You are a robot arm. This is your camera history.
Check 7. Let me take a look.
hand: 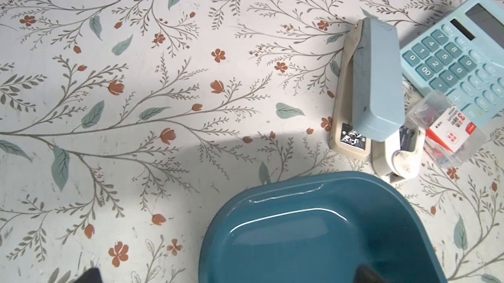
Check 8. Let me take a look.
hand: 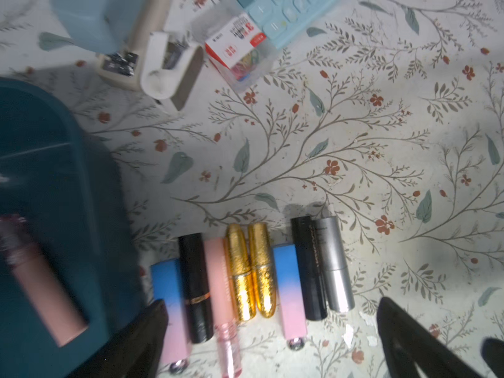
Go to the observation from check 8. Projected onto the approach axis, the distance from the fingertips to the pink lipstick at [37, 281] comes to 4.9 centimeters.
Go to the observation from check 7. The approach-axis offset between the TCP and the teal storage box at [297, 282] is 8.2 centimeters.
